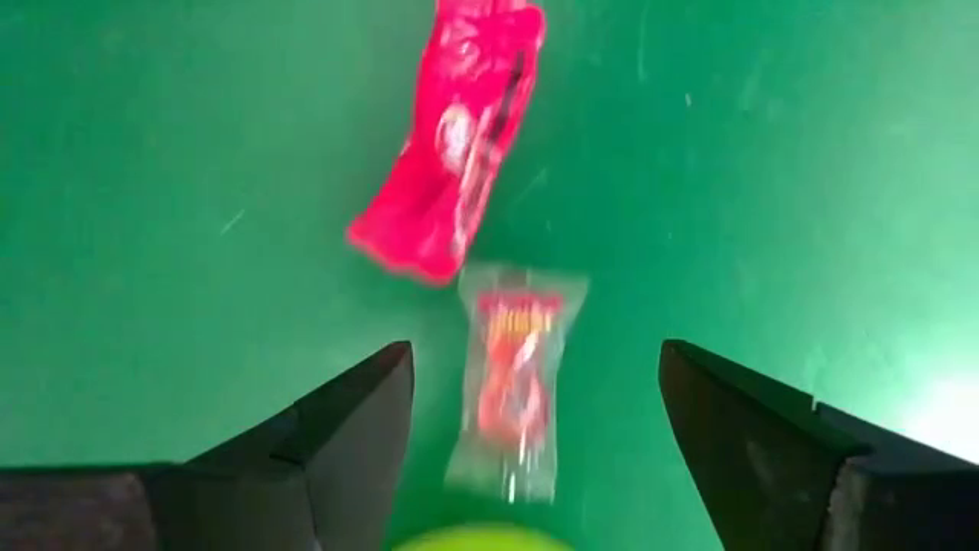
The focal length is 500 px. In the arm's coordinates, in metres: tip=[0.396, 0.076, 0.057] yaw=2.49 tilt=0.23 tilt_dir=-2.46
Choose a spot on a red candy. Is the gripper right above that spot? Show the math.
Red candy: pixel (453, 138)
Going straight down, the gripper lands at: (522, 310)
Gap right in the picture ≈ -0.021 m
Gap up in the picture ≈ 0.052 m
Picture right, in the arm's axes = (cos(yaw), sin(yaw)) = (cos(2.49), sin(2.49)) = (-0.795, 0.606)
Picture up, in the arm's axes = (-sin(yaw), cos(yaw)) = (-0.606, -0.795)
Move = gap right * picture right + gap up * picture up = -0.021 * (-0.795, 0.606) + 0.052 * (-0.606, -0.795) = (-0.015, -0.054) m
New position = tip + move = (0.396, 0.076) + (-0.015, -0.054) = (0.381, 0.022) m
Distance to move = sqrt((-0.015)^2 + (-0.054)^2) = 0.056 m
Lined up (within 0.02 m)? 0.056 >= 0.02, so no
